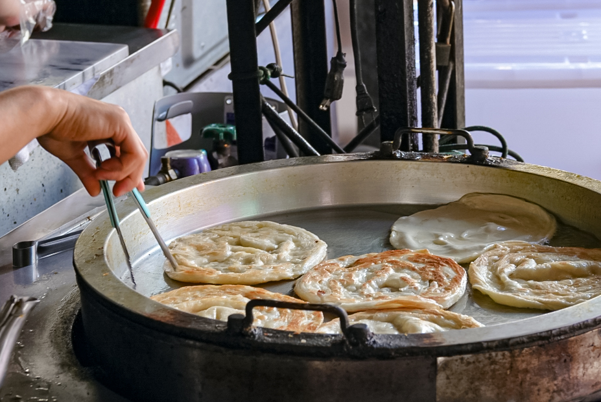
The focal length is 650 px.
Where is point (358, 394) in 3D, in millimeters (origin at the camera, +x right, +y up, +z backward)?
(93, -312, -1047)

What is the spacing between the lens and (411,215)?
1.96 meters

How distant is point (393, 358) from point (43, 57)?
8.62ft

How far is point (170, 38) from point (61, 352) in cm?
247

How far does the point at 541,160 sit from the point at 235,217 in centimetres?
256

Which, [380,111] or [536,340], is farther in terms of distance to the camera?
[380,111]

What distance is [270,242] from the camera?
1825 millimetres

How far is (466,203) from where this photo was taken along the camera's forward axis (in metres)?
1.98

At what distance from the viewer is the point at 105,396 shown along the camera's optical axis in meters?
1.24

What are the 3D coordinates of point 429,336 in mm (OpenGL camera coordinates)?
(211, -220, -1059)

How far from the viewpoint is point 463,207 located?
198 cm

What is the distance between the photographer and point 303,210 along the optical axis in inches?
81.3

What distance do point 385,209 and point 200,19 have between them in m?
3.40

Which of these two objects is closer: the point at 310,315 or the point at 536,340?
the point at 536,340

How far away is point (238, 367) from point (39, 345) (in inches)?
22.7

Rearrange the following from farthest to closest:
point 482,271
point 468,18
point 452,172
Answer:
point 468,18 > point 452,172 > point 482,271

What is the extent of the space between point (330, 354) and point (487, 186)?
113 centimetres

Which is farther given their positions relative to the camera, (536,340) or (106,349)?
(106,349)

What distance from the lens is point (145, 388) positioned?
119 cm

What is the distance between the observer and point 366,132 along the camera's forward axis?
2236 mm

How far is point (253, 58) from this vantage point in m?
2.11

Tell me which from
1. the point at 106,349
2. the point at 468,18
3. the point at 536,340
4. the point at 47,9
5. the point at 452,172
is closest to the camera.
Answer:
the point at 536,340

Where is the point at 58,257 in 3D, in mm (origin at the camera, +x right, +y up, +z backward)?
(-688, -161, -1849)
